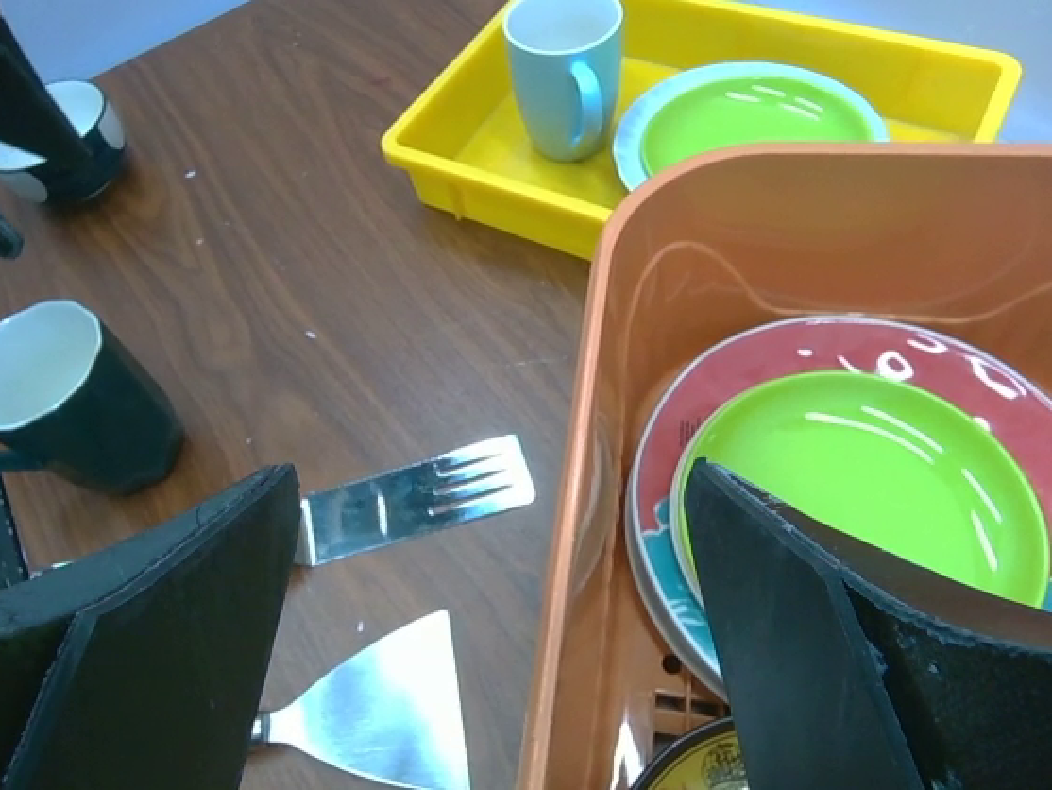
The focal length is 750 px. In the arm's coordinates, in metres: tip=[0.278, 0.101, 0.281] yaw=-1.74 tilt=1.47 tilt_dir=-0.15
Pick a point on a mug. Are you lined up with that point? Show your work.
Mug: at (80, 424)
Spot straight below the gripper: (537, 625)
Error right in the picture ≈ -0.249 m
Error up in the picture ≈ 0.137 m
Picture right, in the arm's axes = (cos(yaw), sin(yaw)) = (cos(-1.74), sin(-1.74)) = (-0.168, -0.986)
Picture up, in the arm's axes = (-sin(yaw), cos(yaw)) = (0.986, -0.168)
Move = error right × picture right + error up × picture up = -0.249 × (-0.168, -0.986) + 0.137 × (0.986, -0.168) = (0.177, 0.222) m
Goal = tip + move = (0.278, 0.101) + (0.177, 0.222) = (0.455, 0.323) m
Distance to move = √(0.177² + 0.222²) = 0.284 m
Lined up (within 0.02 m)? 0.284 ≥ 0.02, so no
